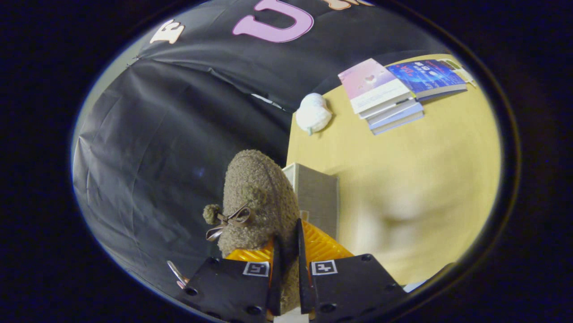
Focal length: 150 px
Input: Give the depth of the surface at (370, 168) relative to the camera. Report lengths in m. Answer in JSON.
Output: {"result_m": 0.339}
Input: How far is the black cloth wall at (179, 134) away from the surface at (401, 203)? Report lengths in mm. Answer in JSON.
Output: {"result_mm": 788}
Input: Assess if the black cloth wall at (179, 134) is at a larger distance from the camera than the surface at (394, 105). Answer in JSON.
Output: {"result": true}
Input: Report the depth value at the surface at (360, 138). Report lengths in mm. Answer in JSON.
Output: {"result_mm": 392}
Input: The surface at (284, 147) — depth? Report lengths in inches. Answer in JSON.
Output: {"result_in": 32.6}
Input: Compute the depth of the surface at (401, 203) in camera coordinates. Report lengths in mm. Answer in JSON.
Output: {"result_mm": 246}
